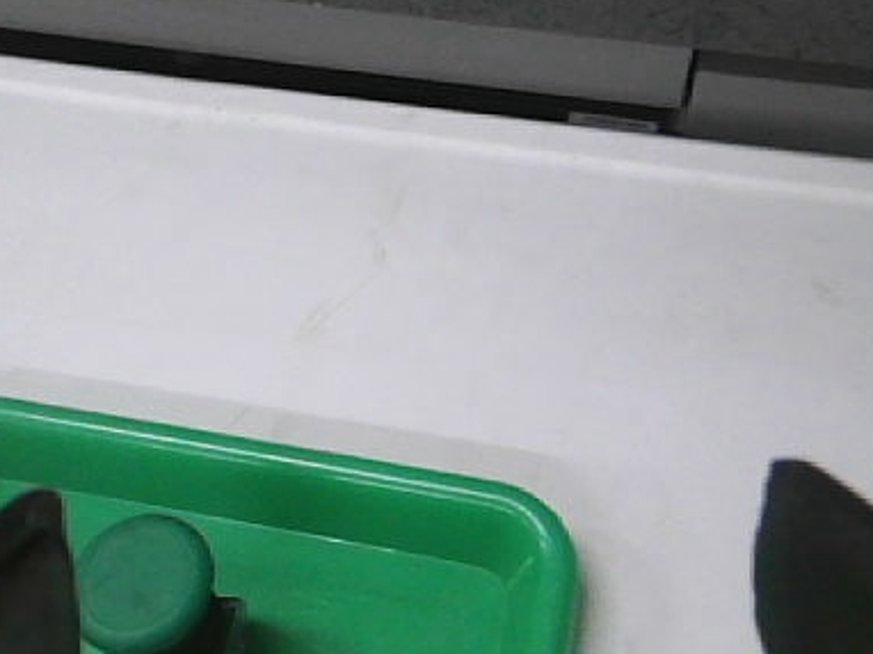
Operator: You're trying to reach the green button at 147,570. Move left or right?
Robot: left
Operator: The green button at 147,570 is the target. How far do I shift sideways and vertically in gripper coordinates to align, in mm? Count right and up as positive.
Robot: (-72, -113)
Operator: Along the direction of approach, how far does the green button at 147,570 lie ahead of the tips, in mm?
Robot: 152
